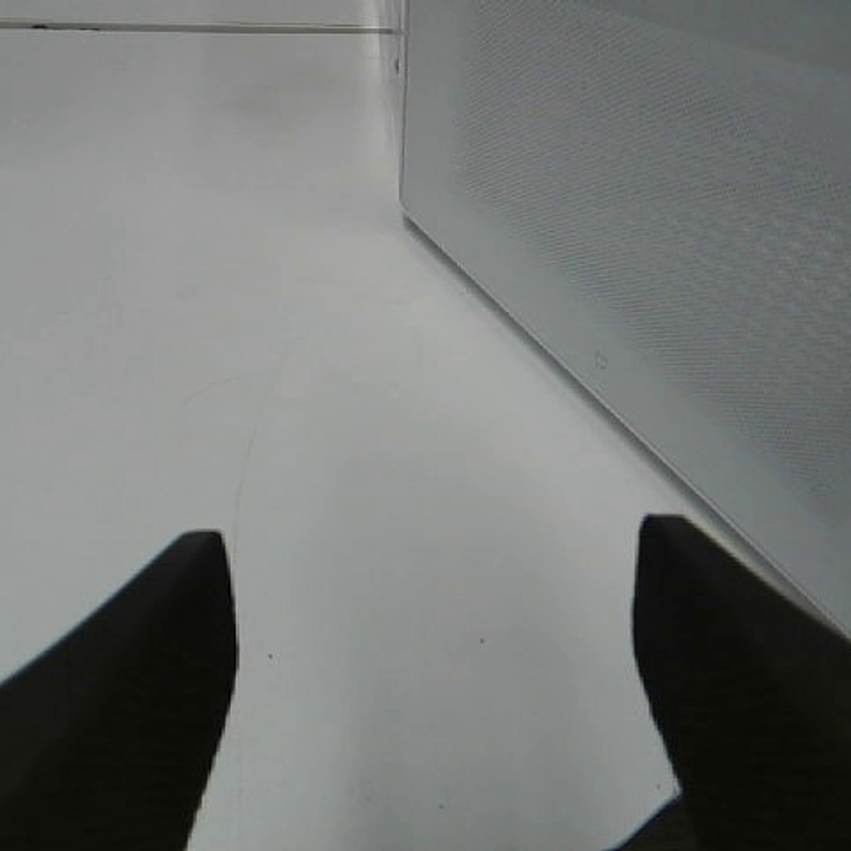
<question>How far would the fingers have to move in a straight line to touch the white microwave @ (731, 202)? Measure in cm.</question>
<answer>22.5cm</answer>
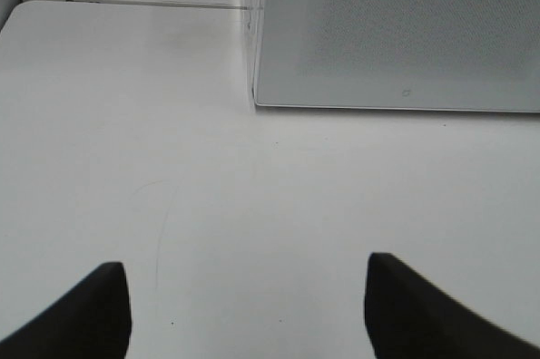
<question>How far would the fingers have to move in a straight line to touch the white microwave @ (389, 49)? Measure in cm.</question>
<answer>39.2cm</answer>
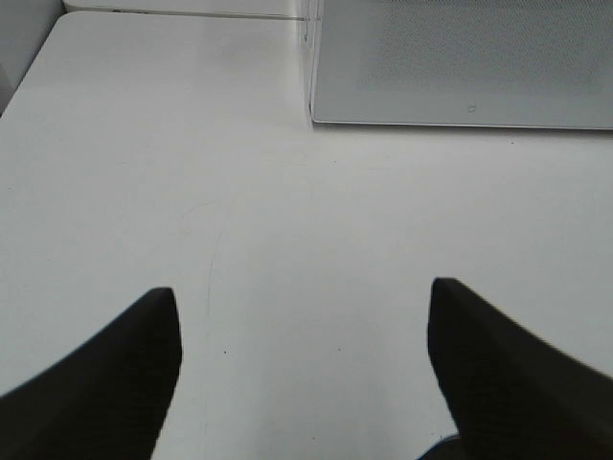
<question>How far would the fingers have to move in a straight line to touch the white microwave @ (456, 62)? Measure in cm.</question>
<answer>39.3cm</answer>
